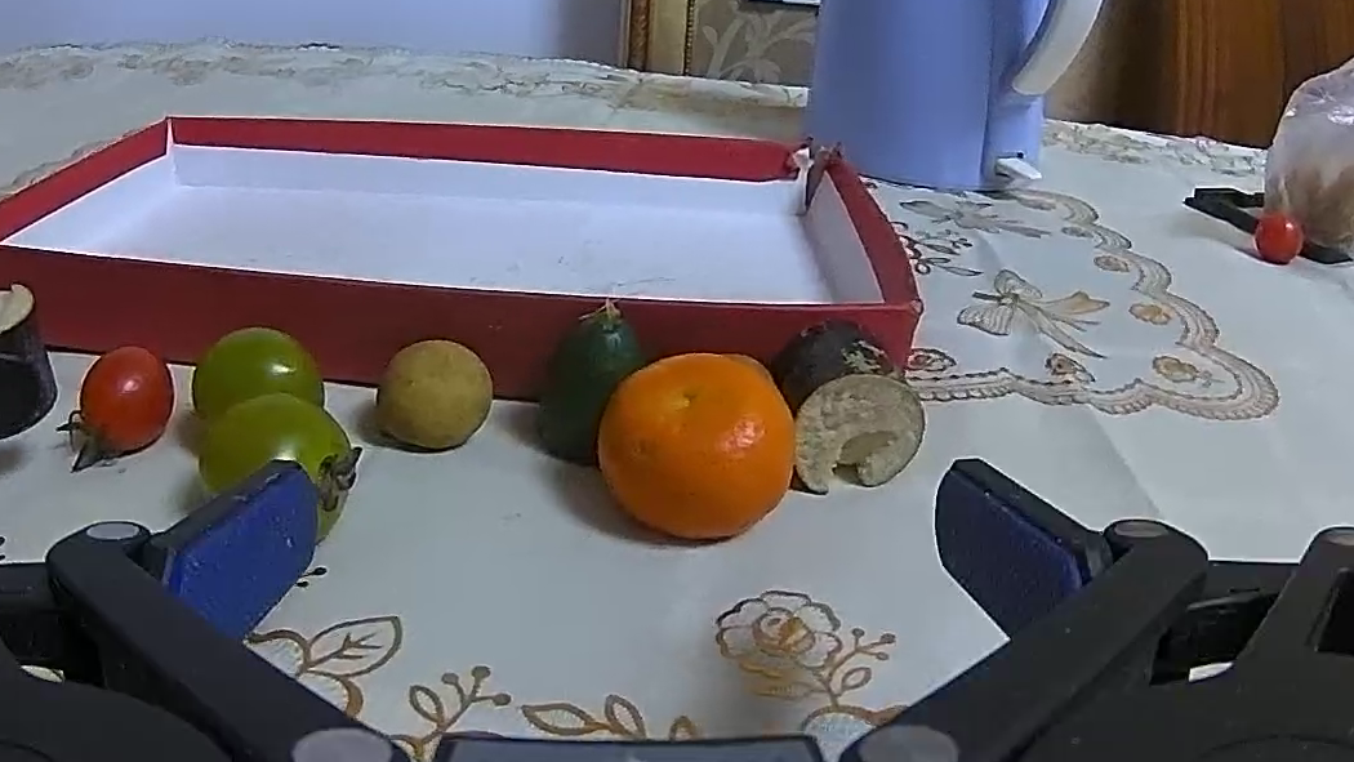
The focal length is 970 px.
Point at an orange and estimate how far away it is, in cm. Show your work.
Position in the image: (699, 436)
Endpoints: (597, 446), (793, 446)
Span in the image = 793 - 597 = 196 px
True span ≈ 4.4 cm
Distance = focal length · true span / span in the image = 970 · 4.4 / 196 = 21.8 cm
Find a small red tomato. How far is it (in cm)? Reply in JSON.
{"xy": [125, 395], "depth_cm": 22.0}
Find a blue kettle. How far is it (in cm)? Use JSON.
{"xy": [949, 17], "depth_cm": 50.2}
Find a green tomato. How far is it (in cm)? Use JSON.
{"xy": [254, 360], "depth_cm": 22.1}
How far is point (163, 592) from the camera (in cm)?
7.5
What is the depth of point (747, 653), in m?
0.177
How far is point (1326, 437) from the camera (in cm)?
25.5
